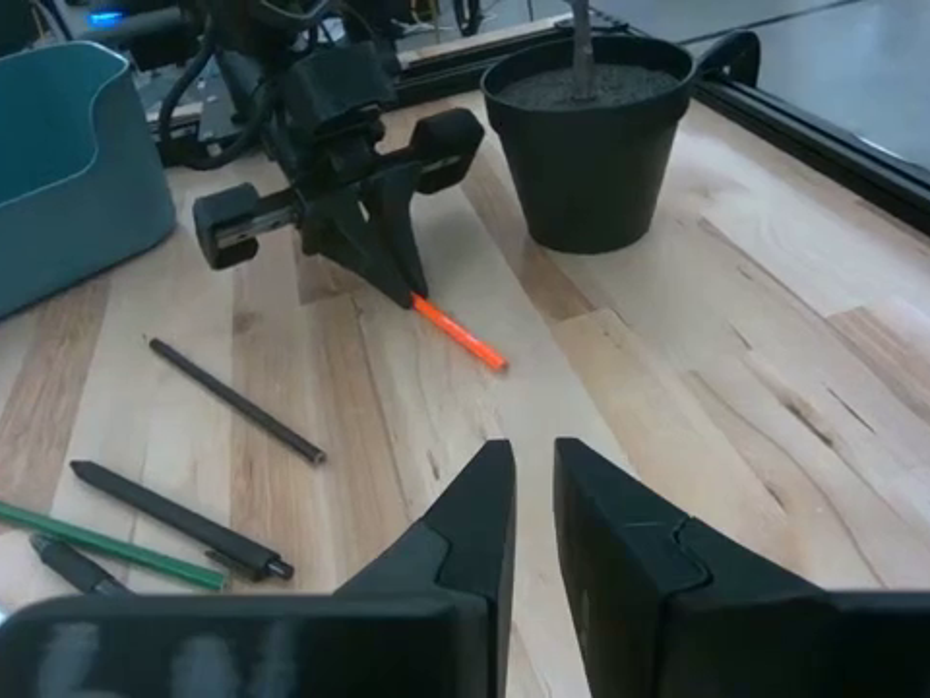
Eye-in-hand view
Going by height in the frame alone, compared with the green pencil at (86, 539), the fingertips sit higher.
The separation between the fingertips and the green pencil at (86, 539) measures 25.5cm.
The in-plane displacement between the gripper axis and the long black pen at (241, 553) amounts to 10.6cm to the left and 11.2cm down.
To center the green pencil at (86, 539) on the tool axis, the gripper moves 18.2cm to the left and 11.9cm down.
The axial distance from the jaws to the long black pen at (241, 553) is 11.7cm.
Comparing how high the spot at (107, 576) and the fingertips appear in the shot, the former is lower.
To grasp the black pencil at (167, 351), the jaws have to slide left.
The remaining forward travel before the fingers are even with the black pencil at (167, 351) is 25.4cm.
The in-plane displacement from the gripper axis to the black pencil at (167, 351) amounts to 19.2cm to the left and 7.5cm down.
